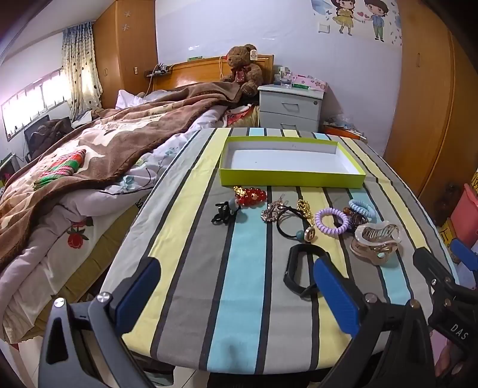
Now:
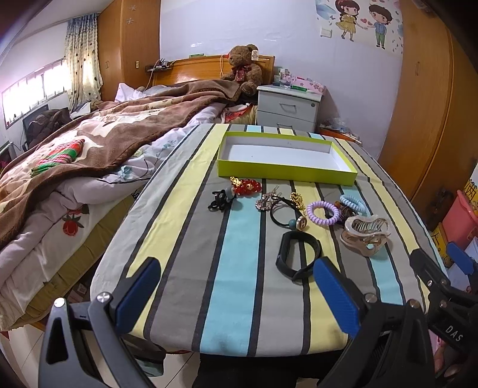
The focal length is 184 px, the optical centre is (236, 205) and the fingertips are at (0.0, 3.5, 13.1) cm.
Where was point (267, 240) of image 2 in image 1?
[274, 254]
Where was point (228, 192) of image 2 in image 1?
[232, 204]
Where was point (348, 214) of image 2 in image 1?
[358, 220]
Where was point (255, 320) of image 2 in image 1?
[263, 340]
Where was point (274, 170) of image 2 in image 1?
[280, 177]
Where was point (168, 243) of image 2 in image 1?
[171, 261]
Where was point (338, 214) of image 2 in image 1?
[348, 222]
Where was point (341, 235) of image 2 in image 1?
[351, 244]
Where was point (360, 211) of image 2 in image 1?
[370, 216]
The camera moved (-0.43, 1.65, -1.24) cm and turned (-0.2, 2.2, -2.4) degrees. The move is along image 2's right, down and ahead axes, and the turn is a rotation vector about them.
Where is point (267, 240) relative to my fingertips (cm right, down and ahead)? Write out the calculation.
Match in image 1: (274, 254)
Lens distortion: too large to triangulate
Depth by eye ≈ 23.1 cm
Right of the camera ≈ 4.0 cm
Down from the camera ≈ 4.5 cm
From the fingertips = (right, down, depth) − fingertips = (4.0, 4.5, 23.1) − (0.0, 3.5, 13.1) = (4.0, 1.0, 10.0) cm
Between the fingers? no
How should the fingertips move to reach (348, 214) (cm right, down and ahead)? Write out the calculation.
Match in image 1: (358, 220)
Lens distortion: too large to triangulate
Depth by eye ≈ 25.8 cm
Right of the camera ≈ 18.2 cm
Down from the camera ≈ 1.4 cm
From the fingertips = (right, down, depth) − fingertips = (18.2, 1.4, 25.8) − (0.0, 3.5, 13.1) = (18.2, -2.1, 12.7) cm
Between the fingers? no
